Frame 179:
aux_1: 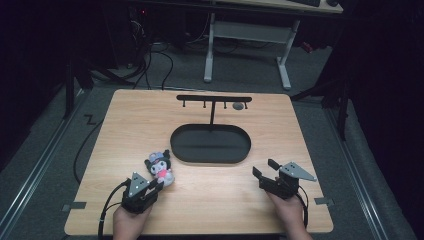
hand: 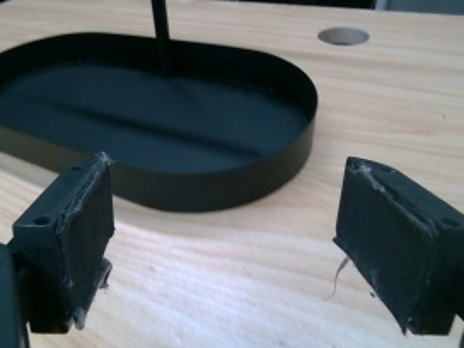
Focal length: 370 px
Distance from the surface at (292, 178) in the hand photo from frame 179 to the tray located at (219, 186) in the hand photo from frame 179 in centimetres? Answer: 5.2
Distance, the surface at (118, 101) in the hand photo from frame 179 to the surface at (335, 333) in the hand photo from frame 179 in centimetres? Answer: 23.3
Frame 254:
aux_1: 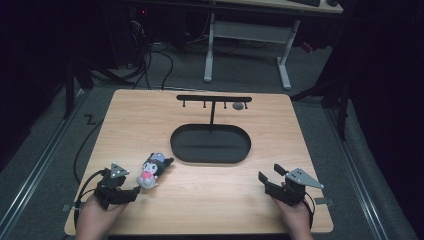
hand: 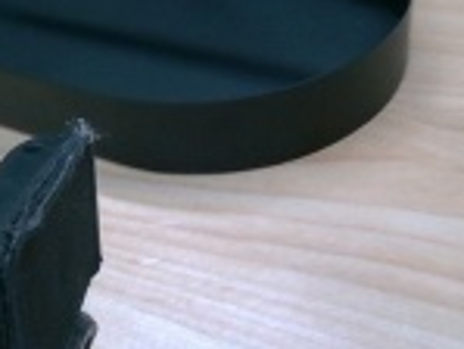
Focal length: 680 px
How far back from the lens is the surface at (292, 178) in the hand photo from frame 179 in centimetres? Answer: 22.5
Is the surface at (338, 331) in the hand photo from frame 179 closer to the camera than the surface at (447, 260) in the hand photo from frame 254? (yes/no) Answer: Yes.
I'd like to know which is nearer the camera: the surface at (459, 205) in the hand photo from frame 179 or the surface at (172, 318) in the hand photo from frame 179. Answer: surface at (172, 318) in the hand photo from frame 179
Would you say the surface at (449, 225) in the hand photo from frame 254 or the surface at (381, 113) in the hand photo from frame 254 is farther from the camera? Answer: surface at (381, 113) in the hand photo from frame 254
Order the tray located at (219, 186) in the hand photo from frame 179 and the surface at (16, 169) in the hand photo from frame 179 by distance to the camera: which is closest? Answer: tray located at (219, 186) in the hand photo from frame 179
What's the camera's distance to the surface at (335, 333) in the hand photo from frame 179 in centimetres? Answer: 15.6
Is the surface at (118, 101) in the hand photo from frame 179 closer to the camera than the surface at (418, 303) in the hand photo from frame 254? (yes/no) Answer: No.
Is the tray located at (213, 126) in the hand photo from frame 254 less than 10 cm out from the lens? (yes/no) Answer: No.
